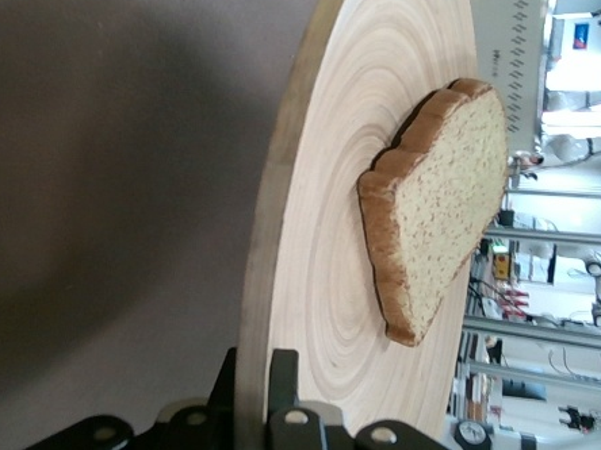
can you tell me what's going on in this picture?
a sideways view shows a slice of bread with a brown crust on a rounded wooden board, with a black gripper at the bottom and a cluttered, lab-like room in the background.

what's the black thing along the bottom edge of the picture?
it's part of the gripper, with black jointed fingers.

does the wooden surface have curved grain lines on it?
yes, it has curved, ring-like grain lines.

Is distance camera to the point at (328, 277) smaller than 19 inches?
yes

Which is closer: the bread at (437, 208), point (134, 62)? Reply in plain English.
It looks like point (134, 62) is nearer.

